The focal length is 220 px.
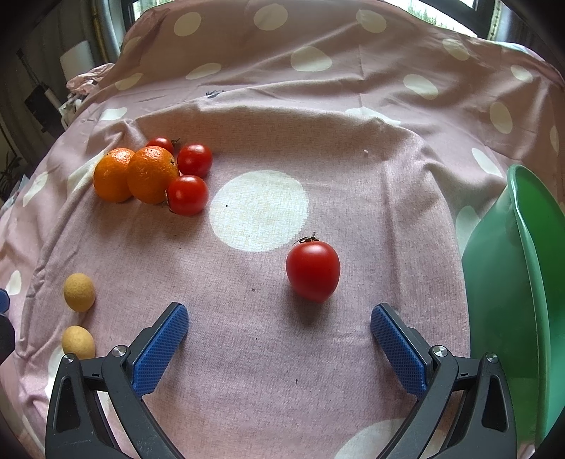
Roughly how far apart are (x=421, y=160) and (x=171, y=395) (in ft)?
0.721

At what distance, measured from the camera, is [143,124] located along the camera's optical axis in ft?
0.537

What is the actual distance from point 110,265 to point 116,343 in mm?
56

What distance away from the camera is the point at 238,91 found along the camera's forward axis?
18.5 cm

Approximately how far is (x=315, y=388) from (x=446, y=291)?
0.082 m

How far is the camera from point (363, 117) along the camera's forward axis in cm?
15.2

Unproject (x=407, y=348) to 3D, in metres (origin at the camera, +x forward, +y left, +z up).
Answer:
(0.068, -0.049, -0.042)

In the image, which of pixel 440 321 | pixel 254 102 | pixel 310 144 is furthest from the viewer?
pixel 254 102

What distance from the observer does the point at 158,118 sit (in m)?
0.162

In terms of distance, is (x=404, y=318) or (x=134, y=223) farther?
(x=134, y=223)

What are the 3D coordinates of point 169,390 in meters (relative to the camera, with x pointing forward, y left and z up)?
(0.085, 0.060, -0.079)

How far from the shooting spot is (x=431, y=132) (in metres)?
0.204

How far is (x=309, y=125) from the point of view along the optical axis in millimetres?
156

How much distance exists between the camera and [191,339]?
10.1cm

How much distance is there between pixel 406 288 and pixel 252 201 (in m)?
0.111

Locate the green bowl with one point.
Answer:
[501, 282]

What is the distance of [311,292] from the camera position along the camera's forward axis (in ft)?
0.332

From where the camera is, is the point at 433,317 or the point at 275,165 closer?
the point at 433,317

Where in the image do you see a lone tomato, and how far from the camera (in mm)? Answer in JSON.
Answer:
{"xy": [313, 270], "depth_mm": 99}
